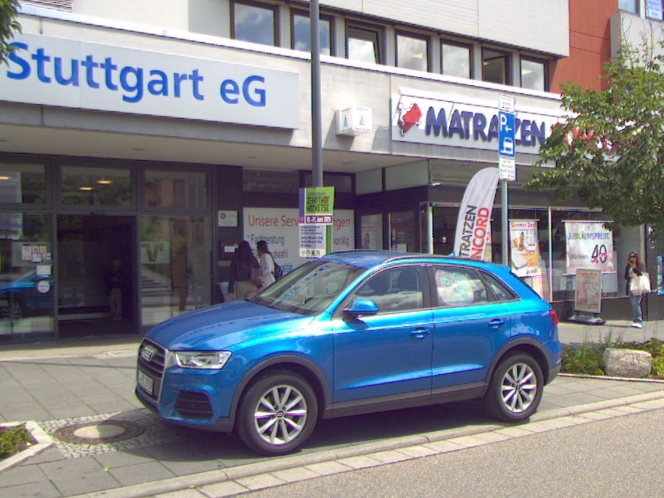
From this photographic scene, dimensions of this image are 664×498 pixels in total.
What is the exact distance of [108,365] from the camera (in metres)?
8.85

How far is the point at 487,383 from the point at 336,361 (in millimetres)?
1774

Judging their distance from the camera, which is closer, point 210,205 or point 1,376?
point 1,376

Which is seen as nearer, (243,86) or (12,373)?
(12,373)

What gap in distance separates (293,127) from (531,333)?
6.23 metres

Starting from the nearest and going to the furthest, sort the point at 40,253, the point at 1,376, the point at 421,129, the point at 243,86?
1. the point at 1,376
2. the point at 243,86
3. the point at 40,253
4. the point at 421,129

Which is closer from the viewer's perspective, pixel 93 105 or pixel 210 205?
pixel 93 105

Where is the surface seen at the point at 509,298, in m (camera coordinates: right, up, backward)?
(1.75, -0.46, -7.05)

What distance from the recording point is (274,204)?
14915 millimetres

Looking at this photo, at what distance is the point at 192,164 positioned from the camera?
13.9 m

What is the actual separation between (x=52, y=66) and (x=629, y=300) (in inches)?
479

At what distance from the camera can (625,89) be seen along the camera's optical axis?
11709mm

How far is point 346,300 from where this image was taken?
6172mm

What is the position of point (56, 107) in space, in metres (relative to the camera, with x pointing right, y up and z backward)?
(-3.81, 1.88, -9.95)

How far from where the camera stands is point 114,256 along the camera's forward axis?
1682 centimetres

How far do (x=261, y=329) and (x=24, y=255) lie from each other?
8.13 meters

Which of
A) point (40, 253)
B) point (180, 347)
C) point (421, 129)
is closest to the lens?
point (180, 347)

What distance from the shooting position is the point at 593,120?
35.3ft

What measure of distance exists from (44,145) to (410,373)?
850 centimetres

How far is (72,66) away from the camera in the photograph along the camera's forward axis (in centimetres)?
993

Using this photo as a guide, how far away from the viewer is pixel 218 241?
1403cm

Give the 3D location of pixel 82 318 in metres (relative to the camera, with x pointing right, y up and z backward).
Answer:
(-5.42, -1.45, -15.62)

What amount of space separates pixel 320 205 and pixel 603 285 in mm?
11740
